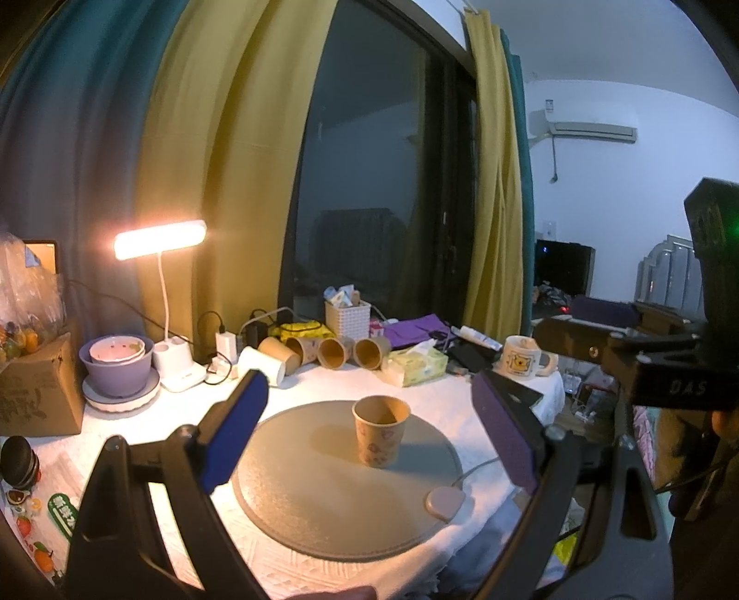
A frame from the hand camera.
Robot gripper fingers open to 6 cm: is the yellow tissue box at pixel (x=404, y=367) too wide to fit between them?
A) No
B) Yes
B

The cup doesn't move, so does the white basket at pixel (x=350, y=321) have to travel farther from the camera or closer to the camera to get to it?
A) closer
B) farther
A

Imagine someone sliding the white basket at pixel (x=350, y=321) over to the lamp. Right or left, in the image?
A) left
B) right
A

